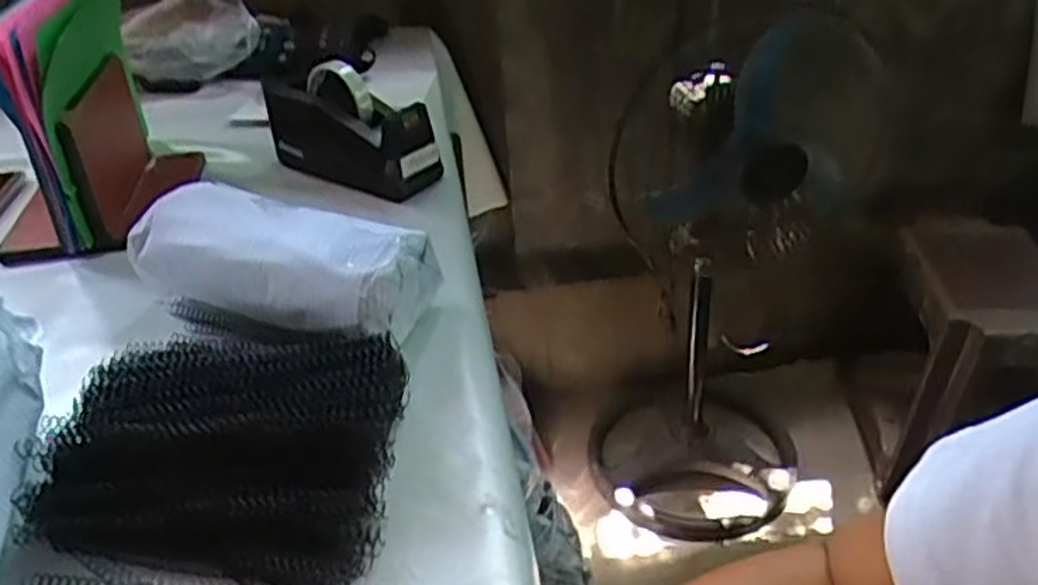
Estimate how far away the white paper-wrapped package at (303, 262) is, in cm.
69.1
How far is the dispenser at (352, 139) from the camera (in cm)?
90.4
